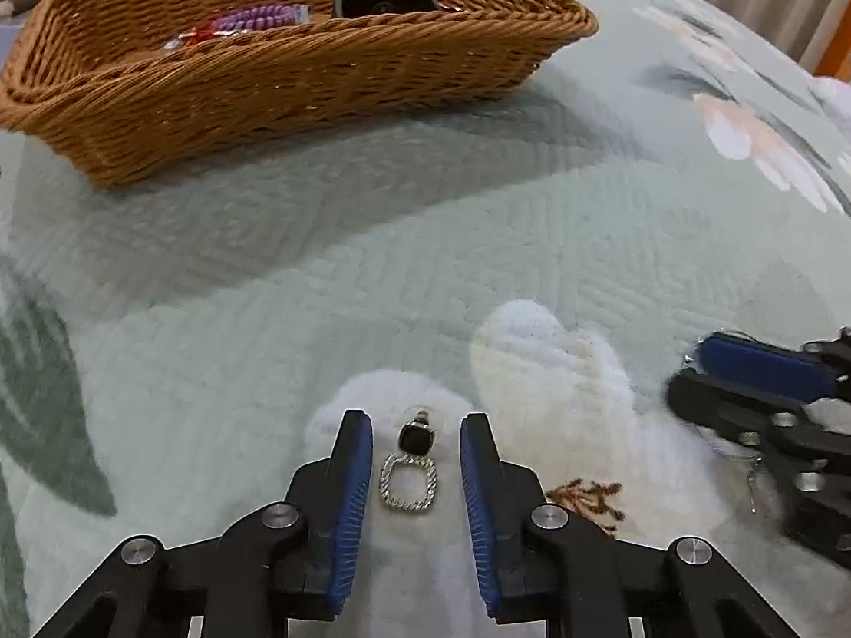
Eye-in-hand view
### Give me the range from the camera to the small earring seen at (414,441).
12.5 cm

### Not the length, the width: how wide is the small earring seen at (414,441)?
1.3 cm

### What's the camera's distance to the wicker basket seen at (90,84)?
11.0 cm

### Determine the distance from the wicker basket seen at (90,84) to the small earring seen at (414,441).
14.7 cm

